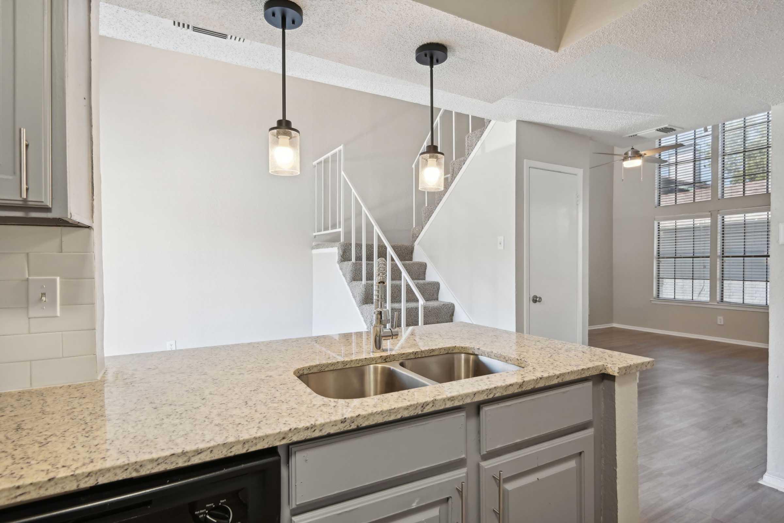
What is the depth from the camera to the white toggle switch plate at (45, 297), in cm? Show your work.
Edges: (43, 276), (43, 317)
Real span across the view: about 12.0 cm
Span in the image = 317 - 276 = 41 px
Focal length: about 410 px
Distance from the camera = focal length * real span / span in the image = 410 * 12.0 / 41 = 120.0 cm
